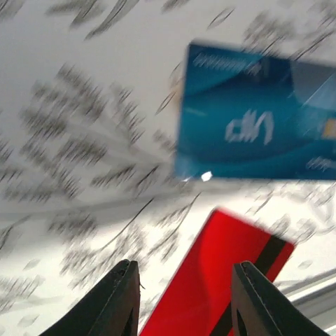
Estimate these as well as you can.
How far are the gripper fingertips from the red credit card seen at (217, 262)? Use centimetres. about 5.3 centimeters
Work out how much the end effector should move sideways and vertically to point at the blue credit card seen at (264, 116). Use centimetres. 3.3 centimeters right and 3.7 centimeters up
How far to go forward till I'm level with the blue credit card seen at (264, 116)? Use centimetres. about 5.5 centimeters
